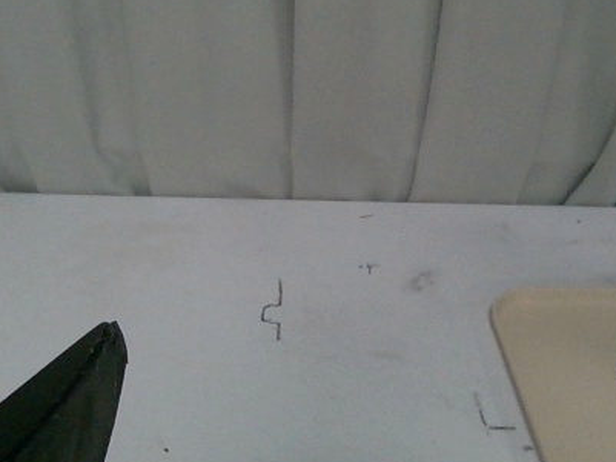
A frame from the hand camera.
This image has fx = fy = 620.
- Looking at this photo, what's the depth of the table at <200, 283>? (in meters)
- Approximately 0.517 m
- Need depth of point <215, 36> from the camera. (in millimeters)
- Approximately 503 mm
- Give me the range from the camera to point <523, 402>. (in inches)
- Approximately 16.3 in
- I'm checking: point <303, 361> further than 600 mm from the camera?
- Nope
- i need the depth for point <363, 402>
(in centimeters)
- Approximately 41.5 cm
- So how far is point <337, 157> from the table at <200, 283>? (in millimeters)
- Approximately 178 mm
